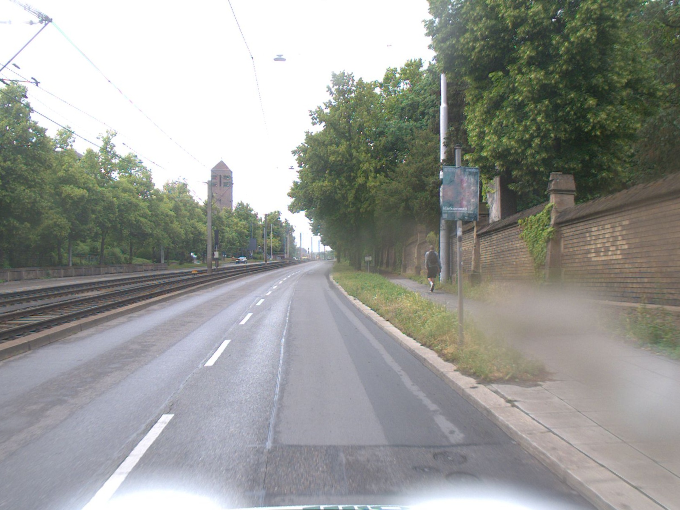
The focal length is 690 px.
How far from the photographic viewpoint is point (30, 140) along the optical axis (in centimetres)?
4625

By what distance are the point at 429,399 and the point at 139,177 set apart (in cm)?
7423

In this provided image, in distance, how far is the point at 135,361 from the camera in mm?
10576

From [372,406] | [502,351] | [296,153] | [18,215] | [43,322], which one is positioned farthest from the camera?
[296,153]

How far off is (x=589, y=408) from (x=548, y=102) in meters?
13.8

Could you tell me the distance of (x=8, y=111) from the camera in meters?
47.3

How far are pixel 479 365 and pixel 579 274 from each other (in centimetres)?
665

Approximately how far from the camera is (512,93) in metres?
20.2

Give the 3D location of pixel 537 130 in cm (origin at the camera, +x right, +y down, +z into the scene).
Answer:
(551, -332, 1932)

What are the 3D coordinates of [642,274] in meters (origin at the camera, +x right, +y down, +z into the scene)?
(4.96, 0.30, 11.39)

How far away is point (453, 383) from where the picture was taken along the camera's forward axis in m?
8.44

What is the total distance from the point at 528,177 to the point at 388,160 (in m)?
37.7

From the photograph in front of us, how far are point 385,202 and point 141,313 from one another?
32.5m

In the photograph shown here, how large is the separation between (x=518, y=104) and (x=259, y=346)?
11.3 metres

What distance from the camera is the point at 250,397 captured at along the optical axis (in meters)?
7.85

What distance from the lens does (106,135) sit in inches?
2639

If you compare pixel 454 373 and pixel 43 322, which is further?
pixel 43 322

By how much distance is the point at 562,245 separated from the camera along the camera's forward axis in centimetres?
1543

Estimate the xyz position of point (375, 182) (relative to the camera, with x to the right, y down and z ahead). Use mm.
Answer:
(2789, -5466, 54169)

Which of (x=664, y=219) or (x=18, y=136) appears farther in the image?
(x=18, y=136)

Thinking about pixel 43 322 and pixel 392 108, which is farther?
pixel 392 108

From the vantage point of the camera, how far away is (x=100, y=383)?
8437mm

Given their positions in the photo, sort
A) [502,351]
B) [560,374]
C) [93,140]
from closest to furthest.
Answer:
[560,374] < [502,351] < [93,140]
